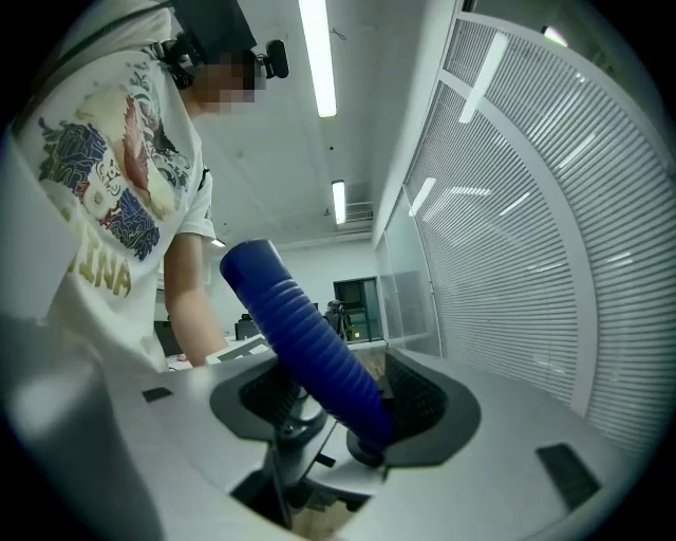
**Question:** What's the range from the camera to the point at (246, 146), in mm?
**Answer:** 1977 millimetres

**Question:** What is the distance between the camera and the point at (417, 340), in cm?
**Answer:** 192.0 centimetres

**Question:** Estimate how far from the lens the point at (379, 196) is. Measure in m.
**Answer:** 2.834 metres

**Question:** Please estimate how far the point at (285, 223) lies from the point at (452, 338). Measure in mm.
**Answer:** 4356 millimetres

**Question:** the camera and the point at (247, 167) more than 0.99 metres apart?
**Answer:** Yes

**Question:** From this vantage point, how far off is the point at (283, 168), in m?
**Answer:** 2.610 metres

